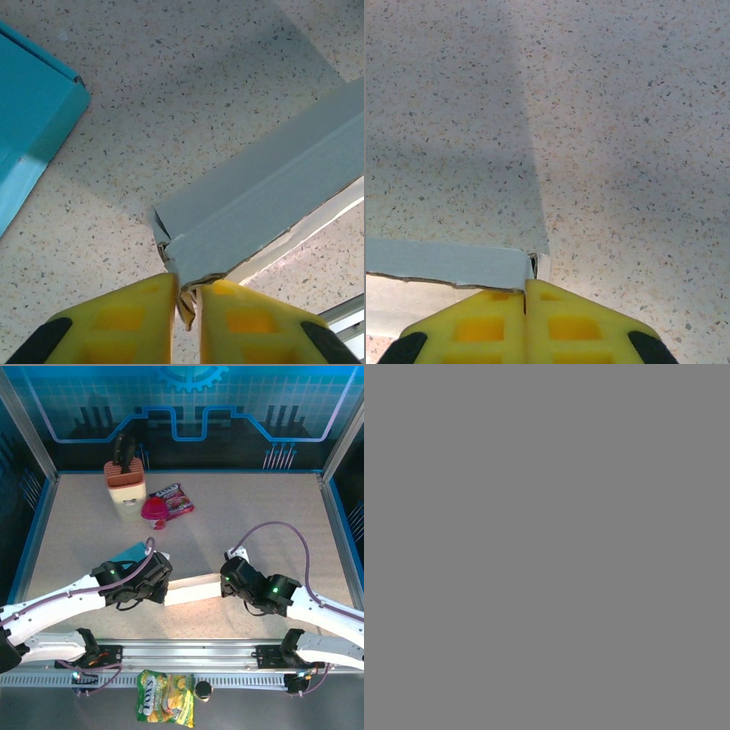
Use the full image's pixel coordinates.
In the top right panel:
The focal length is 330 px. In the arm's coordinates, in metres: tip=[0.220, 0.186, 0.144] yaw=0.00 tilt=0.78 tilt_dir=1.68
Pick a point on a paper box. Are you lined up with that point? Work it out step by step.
Paper box: at (378, 261)
Going straight down, the gripper lands at: (549, 289)
Gap right in the image ≈ -0.041 m
Gap up in the image ≈ 0.010 m
Image right, in the arm's axes = (cos(yaw), sin(yaw)) = (cos(0.00), sin(0.00)) = (1.000, 0.000)
Image up, in the arm's axes = (-sin(yaw), cos(yaw)) = (0.000, 1.000)
Move = gap right × image right + gap up × image up = -0.041 × (1.000, 0.000) + 0.010 × (0.000, 1.000) = (-0.041, 0.010) m
New position = tip + move = (0.220, 0.186) + (-0.041, 0.010) = (0.179, 0.196) m
Distance to move = √((-0.041)² + 0.010²) = 0.042 m
Lined up (within 0.02 m)? 0.042 ≥ 0.02, so no
